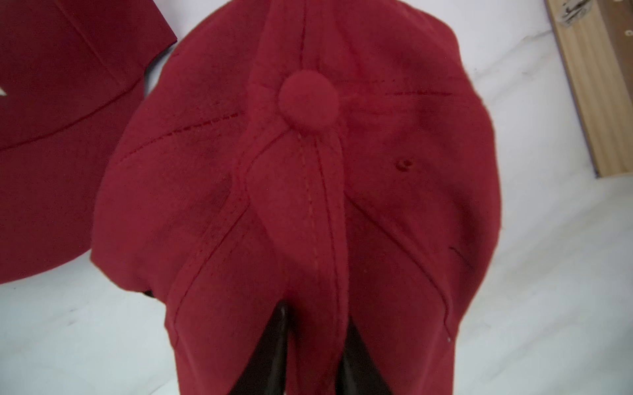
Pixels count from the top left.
If this photo were flipped horizontally, left to right, would the top button at (308, 95) be on the right or left side of the red cap at (80, 48)?
Answer:
left
A lid slides in horizontally and hides the red cap at (80, 48) only after hiding the top button at (308, 95). From which side of the image does it enter: left or right?
Answer:
right
